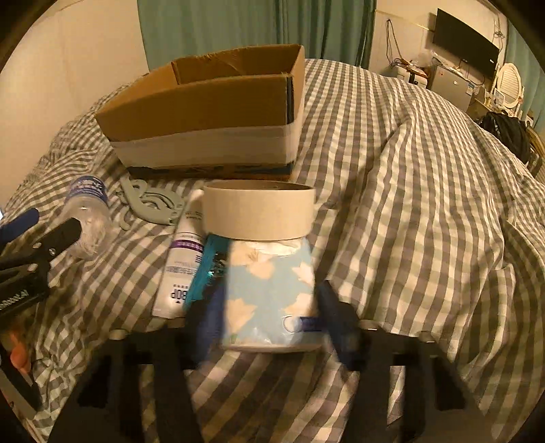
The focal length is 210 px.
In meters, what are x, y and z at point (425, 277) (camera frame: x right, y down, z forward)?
(0.112, 0.036, 0.122)

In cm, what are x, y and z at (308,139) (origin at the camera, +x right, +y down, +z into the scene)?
(4.5, -11.3, 24.5)

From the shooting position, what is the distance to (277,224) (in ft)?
0.40

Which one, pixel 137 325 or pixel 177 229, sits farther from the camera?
pixel 177 229

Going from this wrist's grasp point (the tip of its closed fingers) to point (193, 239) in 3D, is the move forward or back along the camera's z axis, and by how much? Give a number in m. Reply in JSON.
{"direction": "forward", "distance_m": 0.021}

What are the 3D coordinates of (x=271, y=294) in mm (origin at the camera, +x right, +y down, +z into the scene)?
(-1, 34, 106)

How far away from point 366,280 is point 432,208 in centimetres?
10.6

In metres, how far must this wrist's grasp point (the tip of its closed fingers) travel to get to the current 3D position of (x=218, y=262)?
0.04

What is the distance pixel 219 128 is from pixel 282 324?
0.506ft

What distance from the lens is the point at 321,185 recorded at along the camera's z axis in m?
0.20

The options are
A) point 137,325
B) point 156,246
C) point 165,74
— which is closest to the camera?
point 137,325

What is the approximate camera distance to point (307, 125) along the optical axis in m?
0.26

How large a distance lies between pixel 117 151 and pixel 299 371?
0.28 metres

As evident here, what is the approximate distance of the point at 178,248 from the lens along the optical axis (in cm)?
14.2

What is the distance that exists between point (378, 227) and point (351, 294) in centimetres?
6.2

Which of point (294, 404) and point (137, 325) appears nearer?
point (294, 404)

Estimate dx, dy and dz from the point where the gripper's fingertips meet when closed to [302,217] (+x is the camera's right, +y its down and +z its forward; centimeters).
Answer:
(1.7, -4.4, 0.1)

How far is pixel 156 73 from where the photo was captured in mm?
216

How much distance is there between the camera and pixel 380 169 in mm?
178

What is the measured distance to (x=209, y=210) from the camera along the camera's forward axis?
130 millimetres

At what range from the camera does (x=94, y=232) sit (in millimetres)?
150

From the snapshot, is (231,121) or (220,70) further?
(220,70)

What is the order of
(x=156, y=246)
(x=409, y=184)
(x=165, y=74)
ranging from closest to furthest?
(x=156, y=246), (x=409, y=184), (x=165, y=74)

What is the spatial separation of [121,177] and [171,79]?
0.19 metres

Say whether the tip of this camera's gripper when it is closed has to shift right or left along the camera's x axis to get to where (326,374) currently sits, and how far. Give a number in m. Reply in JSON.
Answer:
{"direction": "right", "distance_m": 0.031}

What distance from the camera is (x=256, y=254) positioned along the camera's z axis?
12.1 cm

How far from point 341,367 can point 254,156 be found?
0.18 meters
